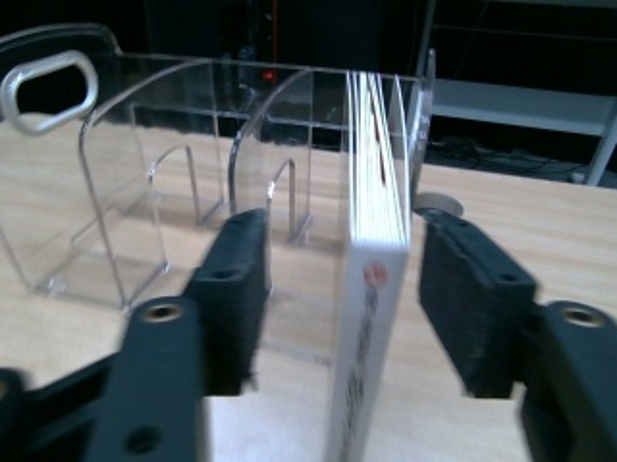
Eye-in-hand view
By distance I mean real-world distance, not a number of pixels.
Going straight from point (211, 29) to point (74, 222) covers 1472 millimeters.
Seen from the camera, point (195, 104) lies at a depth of 298 millimeters.
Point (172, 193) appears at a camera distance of 393 millimeters.
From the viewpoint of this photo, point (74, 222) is 312 millimeters away.
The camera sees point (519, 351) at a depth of 74 millimeters.
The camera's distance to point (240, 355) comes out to 78 millimeters.
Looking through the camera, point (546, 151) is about 1889 millimeters away.
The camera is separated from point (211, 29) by 1564 millimeters.
